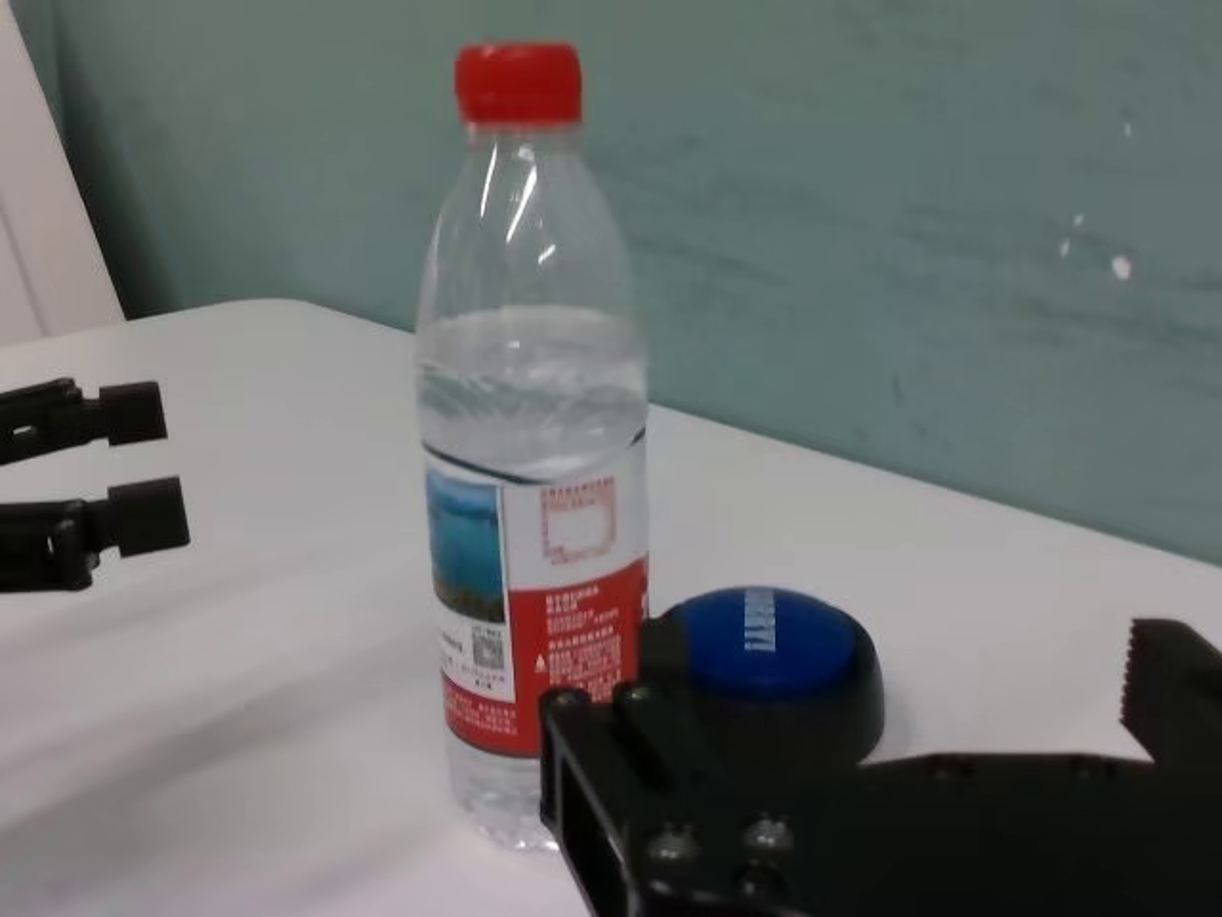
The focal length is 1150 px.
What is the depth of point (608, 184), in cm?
71.1
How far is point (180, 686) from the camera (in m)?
0.44
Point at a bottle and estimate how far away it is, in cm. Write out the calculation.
Location: (531, 402)
Edge pixels: (531, 44), (531, 847)
Size in pixels = 847 − 44 = 803 px
True size ≈ 22.3 cm
Depth = focal length × true size ÷ size in pixels = 1150 × 22.3 ÷ 803 = 31.9 cm
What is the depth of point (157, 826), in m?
0.36
